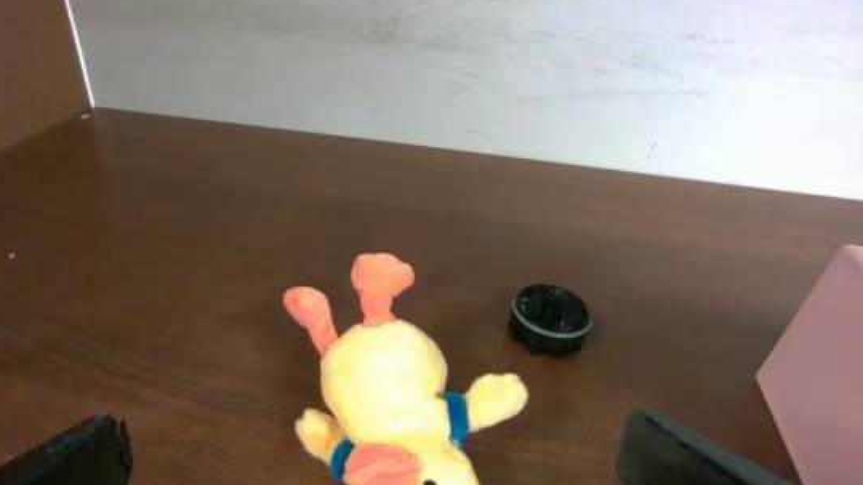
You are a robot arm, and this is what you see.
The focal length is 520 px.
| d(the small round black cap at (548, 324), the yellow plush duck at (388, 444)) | 17cm. |
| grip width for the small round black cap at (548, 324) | 5cm. |
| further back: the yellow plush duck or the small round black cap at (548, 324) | The small round black cap. |
